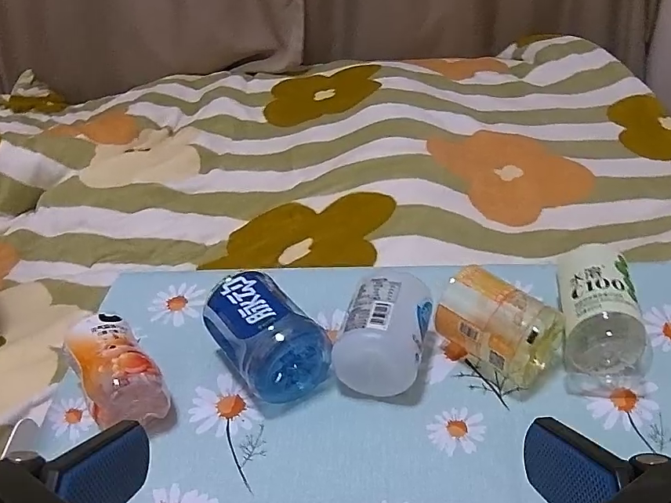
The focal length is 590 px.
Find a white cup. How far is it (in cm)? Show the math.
Position in the image: (384, 333)
Endpoints: (368, 396), (395, 274)
Apparent size = sqrt((395 - 368)**2 + (396 - 274)**2) = 125 px
Actual size ~ 8.8 cm
Distance = focal length * actual size / apparent size = 590 * 8.8 / 125 = 41.5 cm
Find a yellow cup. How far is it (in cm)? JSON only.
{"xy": [494, 329], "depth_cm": 38.5}
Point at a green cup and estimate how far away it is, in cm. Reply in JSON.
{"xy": [600, 325], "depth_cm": 37.5}
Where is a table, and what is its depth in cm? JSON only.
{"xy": [505, 501], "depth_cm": 33.9}
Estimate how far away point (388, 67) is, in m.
1.258
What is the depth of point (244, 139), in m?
1.145
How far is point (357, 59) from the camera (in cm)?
151.3
